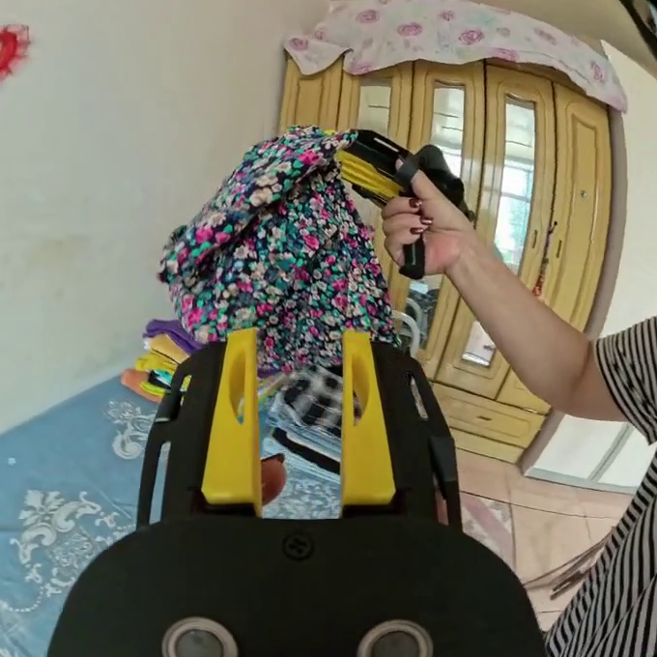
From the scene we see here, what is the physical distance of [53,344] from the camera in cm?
57.5

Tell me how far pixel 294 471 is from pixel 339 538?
66.3 centimetres

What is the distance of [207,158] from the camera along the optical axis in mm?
1001

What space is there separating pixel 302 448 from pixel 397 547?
0.617 m

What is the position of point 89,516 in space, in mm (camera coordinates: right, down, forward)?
(-512, 410, 349)

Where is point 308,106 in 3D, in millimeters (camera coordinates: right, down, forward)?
(-71, -1170, 1165)

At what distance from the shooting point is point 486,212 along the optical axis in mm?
1162

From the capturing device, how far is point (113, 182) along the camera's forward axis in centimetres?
65.3

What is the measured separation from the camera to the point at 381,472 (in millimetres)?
67

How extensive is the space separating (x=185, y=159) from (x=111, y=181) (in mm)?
354

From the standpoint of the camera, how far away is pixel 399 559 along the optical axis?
4.3 cm

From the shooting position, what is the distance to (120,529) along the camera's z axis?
0.355 meters

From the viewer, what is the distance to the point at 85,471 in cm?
44.3

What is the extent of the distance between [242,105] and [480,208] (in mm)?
1281

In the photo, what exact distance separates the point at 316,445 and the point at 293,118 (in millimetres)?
1539

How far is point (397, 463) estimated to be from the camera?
7.0cm

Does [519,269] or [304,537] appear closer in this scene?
[304,537]

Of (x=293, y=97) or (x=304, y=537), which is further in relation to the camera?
(x=293, y=97)

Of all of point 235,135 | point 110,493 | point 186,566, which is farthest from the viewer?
point 235,135

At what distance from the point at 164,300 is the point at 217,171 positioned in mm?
652

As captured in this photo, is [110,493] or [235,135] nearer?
[110,493]

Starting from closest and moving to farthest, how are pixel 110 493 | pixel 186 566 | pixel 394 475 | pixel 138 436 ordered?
pixel 186 566 < pixel 394 475 < pixel 110 493 < pixel 138 436

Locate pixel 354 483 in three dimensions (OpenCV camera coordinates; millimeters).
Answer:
(8, 40, 64)
